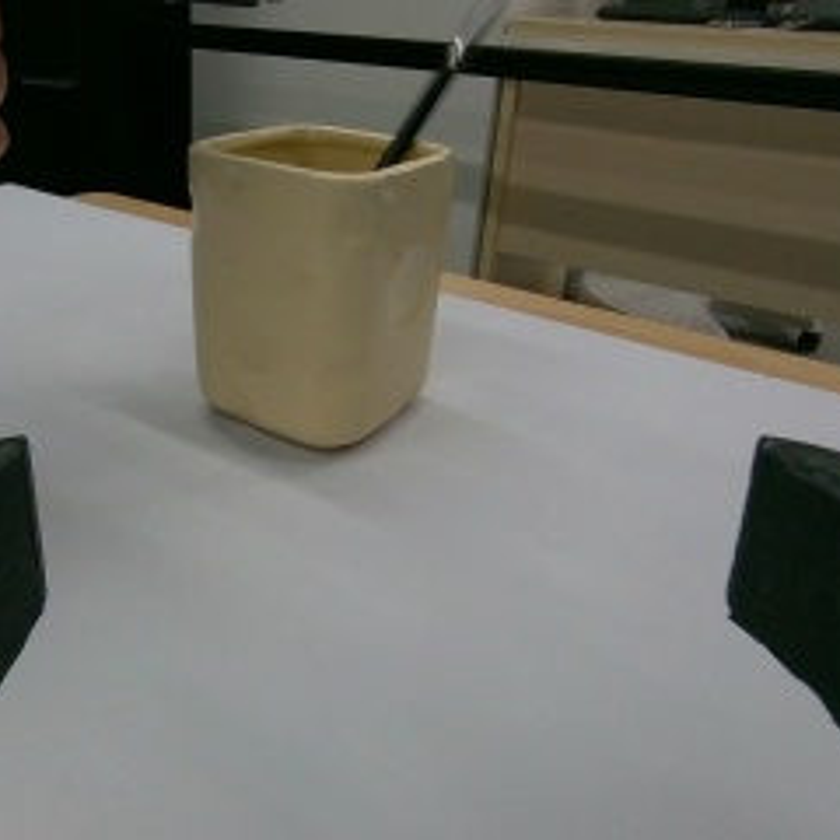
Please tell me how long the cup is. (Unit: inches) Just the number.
5.3
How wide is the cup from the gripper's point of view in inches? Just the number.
3.8
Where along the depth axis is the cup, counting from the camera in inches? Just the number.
10.0
